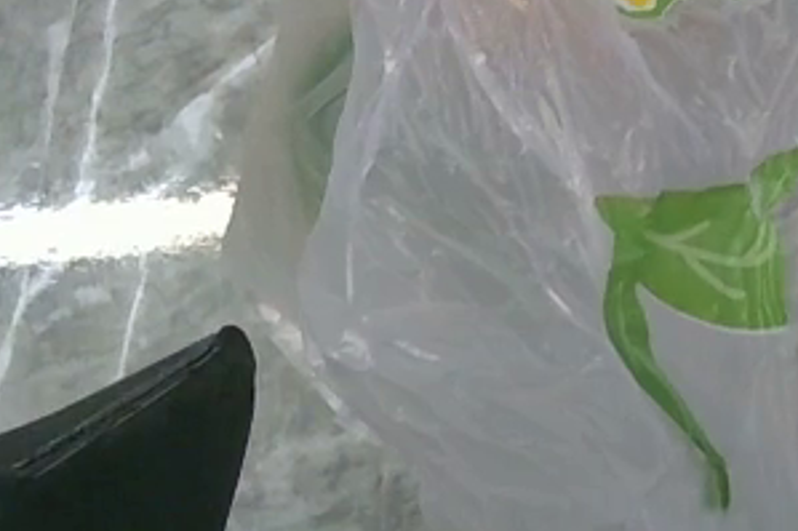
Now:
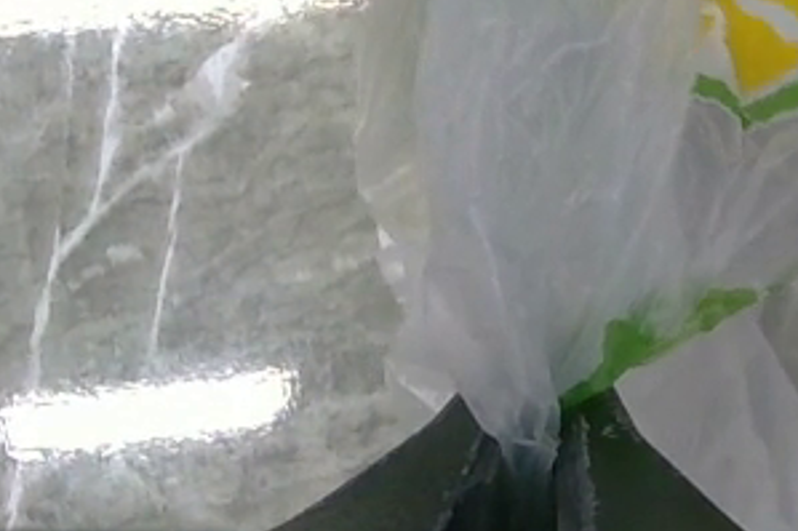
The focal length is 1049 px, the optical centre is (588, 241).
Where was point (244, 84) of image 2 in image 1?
[218, 130]
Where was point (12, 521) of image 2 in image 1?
out of view
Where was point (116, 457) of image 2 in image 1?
hidden
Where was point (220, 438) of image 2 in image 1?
hidden
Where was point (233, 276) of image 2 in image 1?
[202, 316]
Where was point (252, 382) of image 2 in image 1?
hidden
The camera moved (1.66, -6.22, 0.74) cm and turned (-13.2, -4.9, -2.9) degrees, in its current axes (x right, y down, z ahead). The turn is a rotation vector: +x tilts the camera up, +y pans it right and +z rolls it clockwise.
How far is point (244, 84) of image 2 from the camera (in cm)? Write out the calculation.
Same point in image 1: (218, 130)
Lens distortion: small
Without the rotation = (218, 130) rotated by (13.2, 4.9, 2.9) degrees = (312, -136)
Shift in y = -136 − 84 = -220 px
Pixels from centre = -136 − 241 = -377 px
Depth = (focal length × move down − pixels from centre × move ahead) / shift = (1049 × (-6.22) − (-377) × 0.74) / (-220) = (-6524.78 − (-278.98)) / (-220) = -6245.8 / (-220) = 28.4 cm
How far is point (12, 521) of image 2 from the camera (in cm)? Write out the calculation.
Same point in image 1: out of view, so can't triangulate
Depth ≈ 29.2 cm
